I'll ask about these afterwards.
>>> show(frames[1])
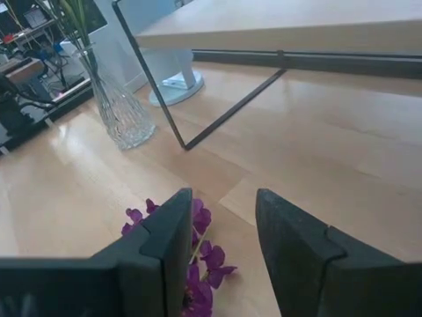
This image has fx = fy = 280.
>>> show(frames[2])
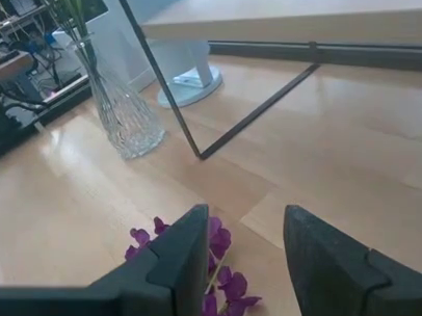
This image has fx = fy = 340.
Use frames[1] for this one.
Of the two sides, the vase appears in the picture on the left.
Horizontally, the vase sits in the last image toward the left.
